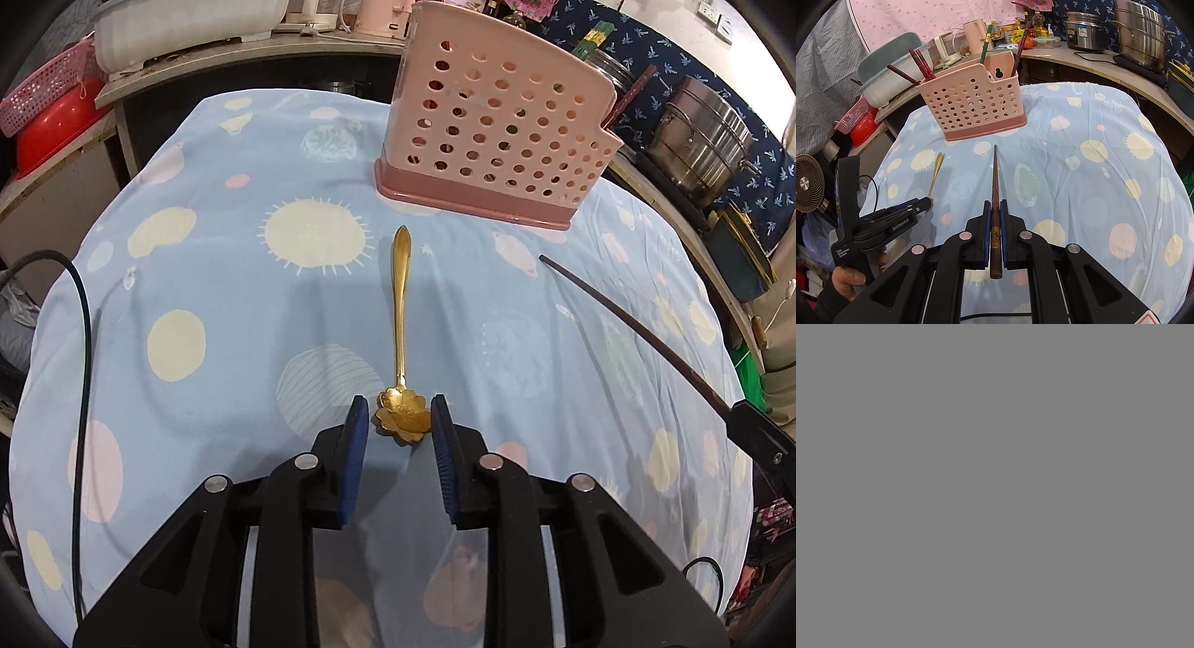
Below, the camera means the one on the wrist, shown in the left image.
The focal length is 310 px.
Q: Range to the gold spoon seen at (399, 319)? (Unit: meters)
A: 0.153 m
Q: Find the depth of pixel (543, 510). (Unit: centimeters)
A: 6.2 cm
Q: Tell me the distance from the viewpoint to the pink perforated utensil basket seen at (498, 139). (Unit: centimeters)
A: 17.0 cm
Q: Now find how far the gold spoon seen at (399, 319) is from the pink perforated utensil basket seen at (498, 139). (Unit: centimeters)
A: 13.8 cm
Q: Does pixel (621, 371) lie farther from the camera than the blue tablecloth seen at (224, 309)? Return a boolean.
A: true
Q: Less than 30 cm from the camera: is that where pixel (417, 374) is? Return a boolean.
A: true
